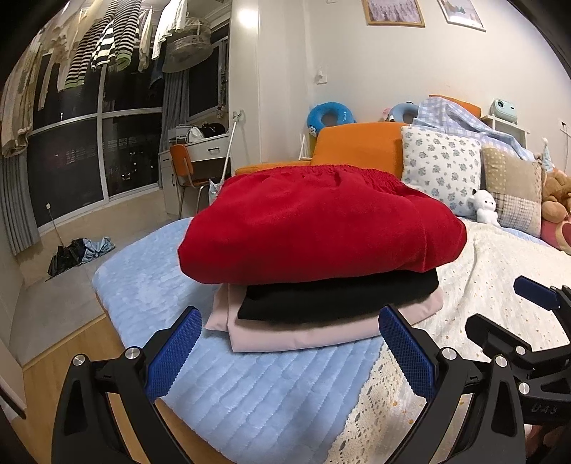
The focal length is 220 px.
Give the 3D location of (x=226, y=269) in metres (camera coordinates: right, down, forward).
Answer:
(-0.054, 0.022, 0.189)

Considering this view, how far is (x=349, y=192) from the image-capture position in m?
0.19

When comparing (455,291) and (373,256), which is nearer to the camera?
(373,256)

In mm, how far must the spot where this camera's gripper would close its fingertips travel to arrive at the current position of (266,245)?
62

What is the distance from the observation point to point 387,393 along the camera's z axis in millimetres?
157

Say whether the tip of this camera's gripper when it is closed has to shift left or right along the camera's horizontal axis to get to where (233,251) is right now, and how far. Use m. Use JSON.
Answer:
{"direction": "left", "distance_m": 0.046}

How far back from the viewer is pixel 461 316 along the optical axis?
0.23m

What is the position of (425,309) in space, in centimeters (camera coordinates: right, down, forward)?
(18.0, 8.4, 23.7)

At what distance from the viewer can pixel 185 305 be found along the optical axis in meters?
0.28

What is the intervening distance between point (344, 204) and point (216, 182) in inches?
59.62

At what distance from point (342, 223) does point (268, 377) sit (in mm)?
162

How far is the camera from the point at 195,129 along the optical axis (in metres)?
1.49

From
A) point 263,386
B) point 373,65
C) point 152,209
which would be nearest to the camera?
point 263,386

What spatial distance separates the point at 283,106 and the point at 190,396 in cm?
154.2

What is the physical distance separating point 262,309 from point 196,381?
0.343 feet

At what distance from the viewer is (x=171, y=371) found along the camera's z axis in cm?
7.1

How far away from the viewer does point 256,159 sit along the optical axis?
1.22m

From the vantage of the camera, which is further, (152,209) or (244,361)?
(152,209)

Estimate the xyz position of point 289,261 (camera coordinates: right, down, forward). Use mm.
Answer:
(2, 14, 184)

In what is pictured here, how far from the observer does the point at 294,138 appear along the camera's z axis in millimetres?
1394

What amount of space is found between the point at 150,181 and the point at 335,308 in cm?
252.0

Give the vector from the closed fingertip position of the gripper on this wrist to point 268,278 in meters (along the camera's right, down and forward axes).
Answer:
(-0.017, -0.004, 0.065)

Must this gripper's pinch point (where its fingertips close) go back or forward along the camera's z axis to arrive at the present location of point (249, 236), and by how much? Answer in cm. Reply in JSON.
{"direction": "forward", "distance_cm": 4.8}

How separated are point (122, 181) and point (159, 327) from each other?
2313 mm

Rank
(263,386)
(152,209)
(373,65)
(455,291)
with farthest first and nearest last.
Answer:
(152,209) → (373,65) → (455,291) → (263,386)

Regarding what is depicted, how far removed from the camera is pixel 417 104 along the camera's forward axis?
1.02m
